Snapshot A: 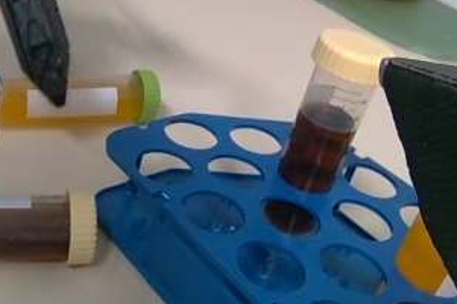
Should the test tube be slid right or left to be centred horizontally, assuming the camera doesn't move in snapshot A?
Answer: left
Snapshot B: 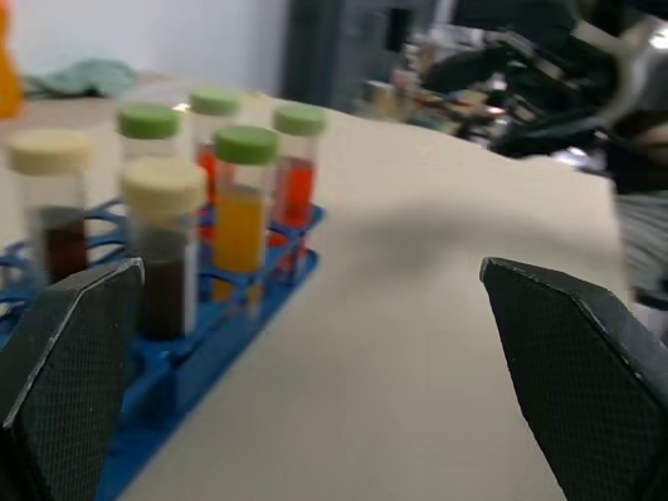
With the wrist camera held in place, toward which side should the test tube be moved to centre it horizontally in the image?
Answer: right
